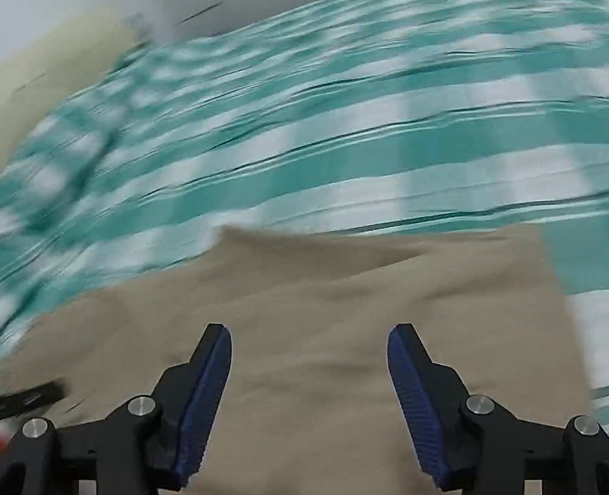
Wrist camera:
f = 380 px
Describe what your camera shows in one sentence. My two dark gripper fingers are above a tan cloth that lies on a green and white checked fabric.
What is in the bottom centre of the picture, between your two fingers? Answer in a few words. A tan piece of cloth
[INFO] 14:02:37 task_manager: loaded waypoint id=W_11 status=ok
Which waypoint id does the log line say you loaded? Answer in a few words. W_11
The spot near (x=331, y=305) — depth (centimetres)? It's 27 cm away.
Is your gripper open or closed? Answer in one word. Open
